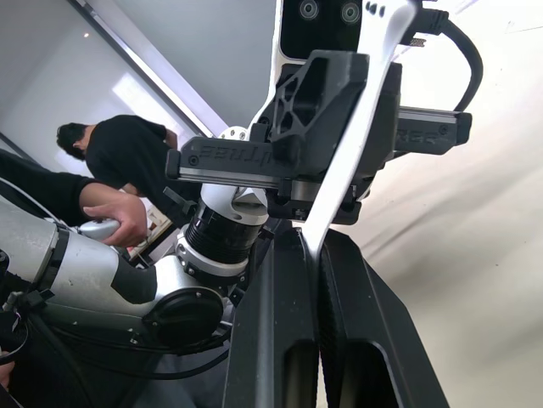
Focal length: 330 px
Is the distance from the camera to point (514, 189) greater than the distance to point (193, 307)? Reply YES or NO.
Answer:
NO
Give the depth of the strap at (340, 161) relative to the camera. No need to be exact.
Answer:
78 mm
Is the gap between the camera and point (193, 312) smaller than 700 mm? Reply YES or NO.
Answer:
YES
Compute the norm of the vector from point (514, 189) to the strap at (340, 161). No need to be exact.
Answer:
229 mm
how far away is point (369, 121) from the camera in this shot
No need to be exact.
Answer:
72 mm
